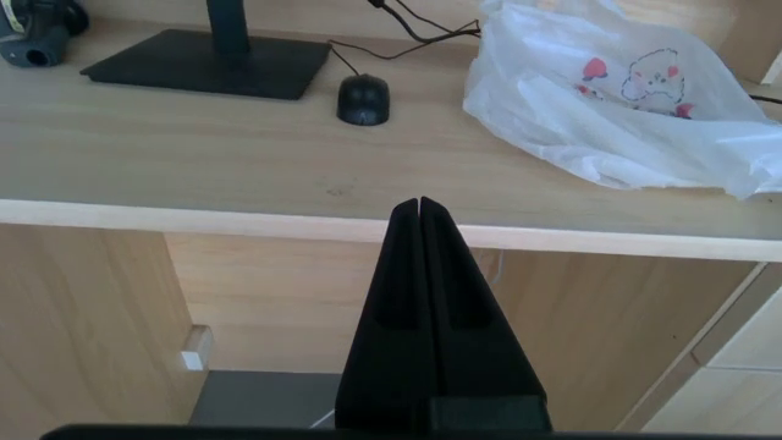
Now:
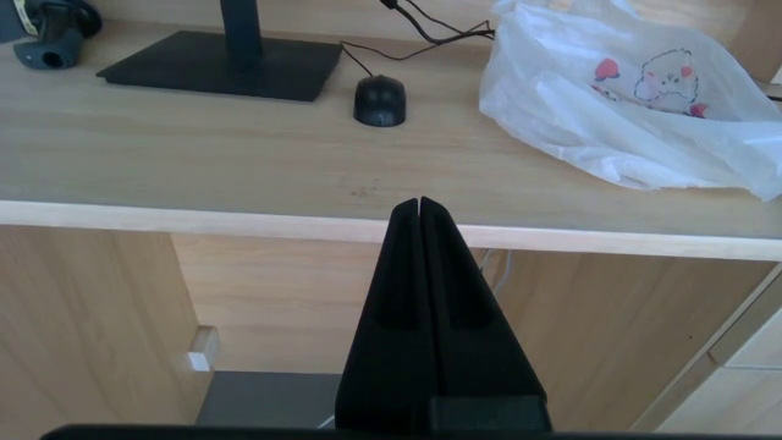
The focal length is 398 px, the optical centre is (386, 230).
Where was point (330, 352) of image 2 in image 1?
[325, 352]
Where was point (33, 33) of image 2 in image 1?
[20, 31]
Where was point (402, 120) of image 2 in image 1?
[385, 119]
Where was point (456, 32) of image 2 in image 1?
[445, 31]
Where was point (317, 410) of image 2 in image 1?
[310, 409]
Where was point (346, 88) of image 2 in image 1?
[331, 87]
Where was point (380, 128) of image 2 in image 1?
[363, 127]
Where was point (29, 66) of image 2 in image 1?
[14, 64]
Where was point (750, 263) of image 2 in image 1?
[730, 263]
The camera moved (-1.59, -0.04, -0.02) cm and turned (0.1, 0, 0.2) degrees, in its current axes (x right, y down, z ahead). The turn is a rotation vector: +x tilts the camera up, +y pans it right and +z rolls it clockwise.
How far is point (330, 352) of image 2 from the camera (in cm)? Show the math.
Match in image 1: (325, 352)
Lens distortion: small
With the camera's turn undone = (325, 352) rotated by (-0.1, 0, -0.2) degrees = (325, 353)
Parallax in x = 325 - 330 = -5 px, too small to triangulate
Depth by eye ≈ 110.0 cm
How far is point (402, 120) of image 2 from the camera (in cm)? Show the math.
Match in image 1: (385, 119)
Lens distortion: small
With the camera's turn undone = (385, 119) rotated by (-0.1, 0, -0.2) degrees = (385, 120)
Parallax in x = 385 - 402 = -17 px
Pixels from centre = 385 - 386 = -1 px
Depth = (focal length × move right - pixels from centre × move ahead) / parallax = (398 × (-1.59) - (-1) × (-0.02)) / (-17) = (-632.82 - 0.02) / (-17) = -632.84 / (-17) = 37.2 cm
